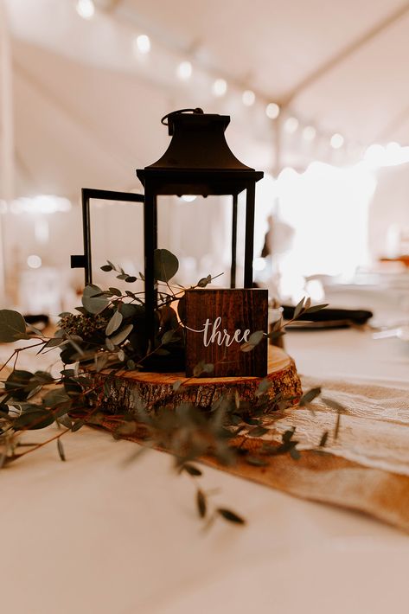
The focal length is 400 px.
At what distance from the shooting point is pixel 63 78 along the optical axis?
410 cm

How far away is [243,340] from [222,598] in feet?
1.10

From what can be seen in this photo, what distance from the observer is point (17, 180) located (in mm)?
6289

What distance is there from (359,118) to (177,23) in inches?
85.3

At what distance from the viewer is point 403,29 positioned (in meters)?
3.05

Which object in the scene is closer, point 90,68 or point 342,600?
point 342,600

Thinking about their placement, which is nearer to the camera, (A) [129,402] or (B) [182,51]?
(A) [129,402]

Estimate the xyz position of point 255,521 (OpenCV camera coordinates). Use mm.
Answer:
(41, 172, 319)

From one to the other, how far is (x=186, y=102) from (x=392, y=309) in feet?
10.6

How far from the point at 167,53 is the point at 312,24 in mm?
1246

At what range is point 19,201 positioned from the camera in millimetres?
5914

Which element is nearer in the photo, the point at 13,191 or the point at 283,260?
the point at 13,191

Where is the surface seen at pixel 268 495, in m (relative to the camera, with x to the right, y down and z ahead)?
(0.06, 0.17, 0.36)

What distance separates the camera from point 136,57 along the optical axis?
11.6ft

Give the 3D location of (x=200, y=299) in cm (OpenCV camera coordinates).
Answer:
(-1, -1, 54)

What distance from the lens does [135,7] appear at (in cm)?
300

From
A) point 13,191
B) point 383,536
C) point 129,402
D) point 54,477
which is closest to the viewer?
point 383,536

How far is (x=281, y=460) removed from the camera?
413mm

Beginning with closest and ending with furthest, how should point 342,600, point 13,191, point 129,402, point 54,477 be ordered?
point 342,600, point 54,477, point 129,402, point 13,191

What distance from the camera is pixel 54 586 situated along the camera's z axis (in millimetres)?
266

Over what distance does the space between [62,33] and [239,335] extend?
3.82m

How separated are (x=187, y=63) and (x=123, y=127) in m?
1.17

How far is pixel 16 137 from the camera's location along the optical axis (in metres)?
5.35
